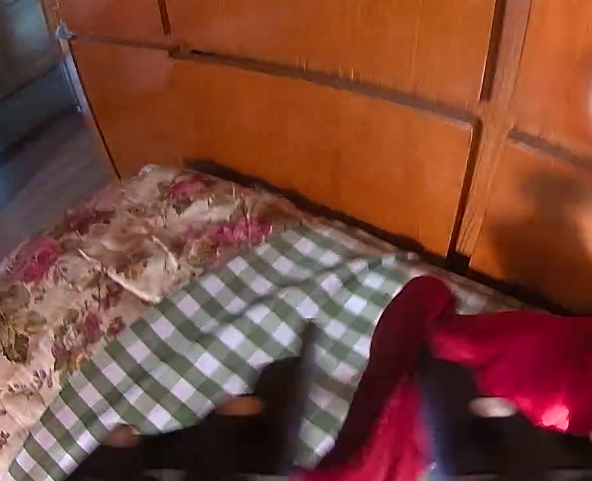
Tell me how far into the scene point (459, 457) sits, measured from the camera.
6.5 cm from the camera.
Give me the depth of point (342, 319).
Estimated at 27.5 cm.
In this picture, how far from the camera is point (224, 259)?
Its depth is about 31.6 cm.
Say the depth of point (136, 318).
Looks like 27.8 cm.
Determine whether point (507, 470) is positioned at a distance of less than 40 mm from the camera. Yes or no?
no
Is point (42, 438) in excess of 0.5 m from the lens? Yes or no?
no
